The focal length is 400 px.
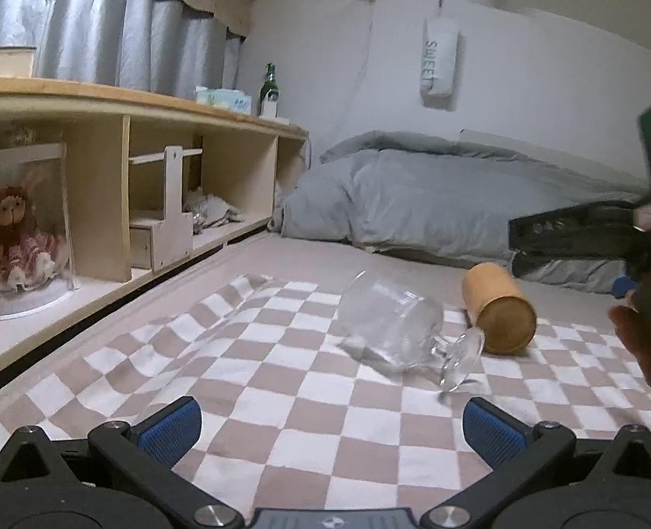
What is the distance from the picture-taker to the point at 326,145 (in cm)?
148.6

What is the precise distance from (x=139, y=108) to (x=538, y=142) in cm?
137.9

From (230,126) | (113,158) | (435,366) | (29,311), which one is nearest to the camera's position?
(435,366)

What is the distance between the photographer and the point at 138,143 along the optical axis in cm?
81.8

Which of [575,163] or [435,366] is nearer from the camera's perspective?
[435,366]

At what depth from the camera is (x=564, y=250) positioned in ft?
0.659

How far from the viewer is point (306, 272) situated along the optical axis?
0.816m

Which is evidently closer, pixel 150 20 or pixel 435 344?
pixel 435 344

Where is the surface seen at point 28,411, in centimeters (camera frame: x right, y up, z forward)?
(-24.3, -11.1, 24.0)

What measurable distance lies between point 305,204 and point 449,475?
93.5cm

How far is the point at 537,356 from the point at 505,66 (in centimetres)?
132.0

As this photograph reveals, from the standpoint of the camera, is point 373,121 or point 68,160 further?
point 373,121

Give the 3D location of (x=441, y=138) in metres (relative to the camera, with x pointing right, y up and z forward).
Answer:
(0.432, 0.483, 1.404)

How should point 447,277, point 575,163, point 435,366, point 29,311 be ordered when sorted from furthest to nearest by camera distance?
point 575,163 > point 447,277 > point 29,311 > point 435,366

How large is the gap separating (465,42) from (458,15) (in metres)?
0.121

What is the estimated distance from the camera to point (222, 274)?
68.1cm

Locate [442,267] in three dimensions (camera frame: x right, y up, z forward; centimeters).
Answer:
(31.6, -0.6, 104.7)

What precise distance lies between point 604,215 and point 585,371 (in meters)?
0.269

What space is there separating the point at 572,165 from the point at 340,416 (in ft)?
4.856

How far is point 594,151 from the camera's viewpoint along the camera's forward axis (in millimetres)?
1279

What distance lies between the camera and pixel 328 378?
325 mm

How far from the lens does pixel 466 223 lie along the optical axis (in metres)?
1.055

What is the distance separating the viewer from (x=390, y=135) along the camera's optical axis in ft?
4.371
